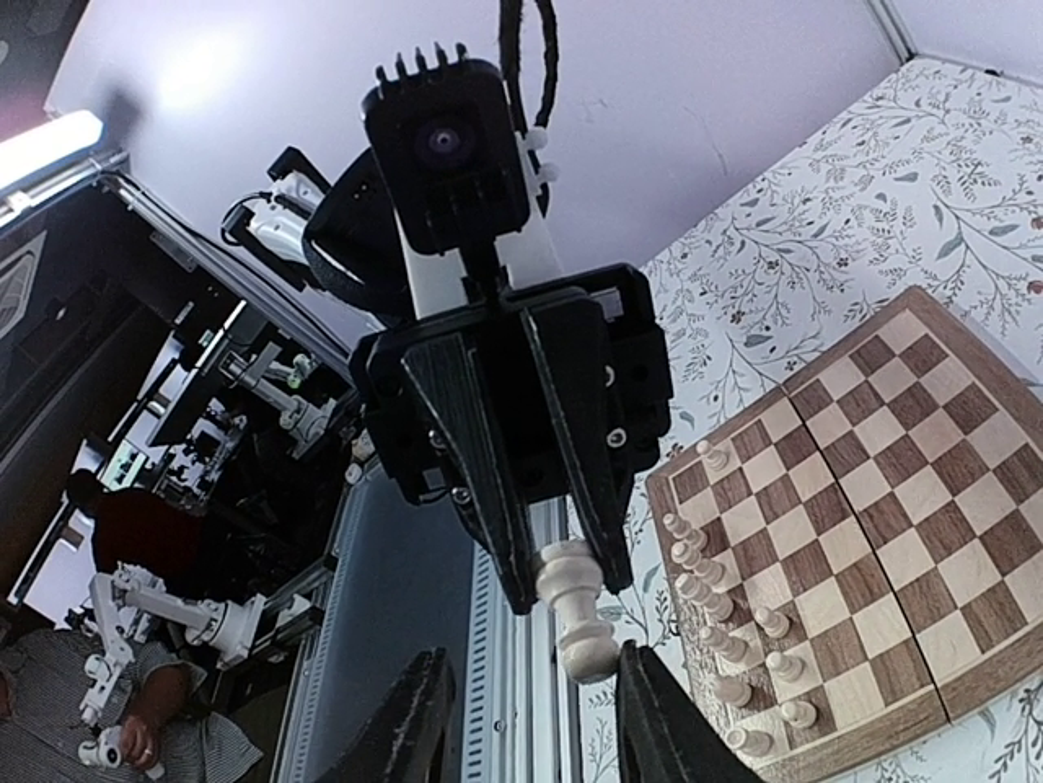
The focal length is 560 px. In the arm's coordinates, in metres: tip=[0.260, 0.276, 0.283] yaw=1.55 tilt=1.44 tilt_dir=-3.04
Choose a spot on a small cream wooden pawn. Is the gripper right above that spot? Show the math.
Small cream wooden pawn: at (571, 578)
Where the gripper would land: (859, 777)
Offset right in the picture ≈ 0.010 m (measured in the arm's xy plane; from this camera angle, the point appears left of the landing spot)
Offset up in the picture ≈ 0.018 m
Picture right, in the arm's axes = (cos(yaw), sin(yaw)) = (cos(1.55), sin(1.55)) = (0.021, 1.000)
Picture up, in the arm's axes = (-sin(yaw), cos(yaw)) = (-1.000, 0.021)
Move = offset right * picture right + offset up * picture up = 0.010 * (0.021, 1.000) + 0.018 * (-1.000, 0.021) = (-0.018, 0.010) m
Target = tip + move = (0.260, 0.276) + (-0.018, 0.010) = (0.242, 0.286) m
Distance to move = sqrt((-0.018)^2 + 0.010^2) = 0.021 m
Lined up (within 0.02 m)? 0.021 >= 0.02, so no
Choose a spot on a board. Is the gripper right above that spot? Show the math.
Board: at (871, 509)
Where the gripper would land: (859, 777)
Offset right in the picture ≈ 0.065 m
Offset up in the picture ≈ 0.149 m
Picture right, in the arm's axes = (cos(yaw), sin(yaw)) = (cos(1.55), sin(1.55)) = (0.021, 1.000)
Picture up, in the arm's axes = (-sin(yaw), cos(yaw)) = (-1.000, 0.021)
Move = offset right * picture right + offset up * picture up = 0.065 * (0.021, 1.000) + 0.149 * (-1.000, 0.021) = (-0.148, 0.068) m
Target = tip + move = (0.260, 0.276) + (-0.148, 0.068) = (0.112, 0.344) m
Distance to move = sqrt((-0.148)^2 + 0.068^2) = 0.163 m
Lined up (within 0.02 m)? 0.163 >= 0.02, so no
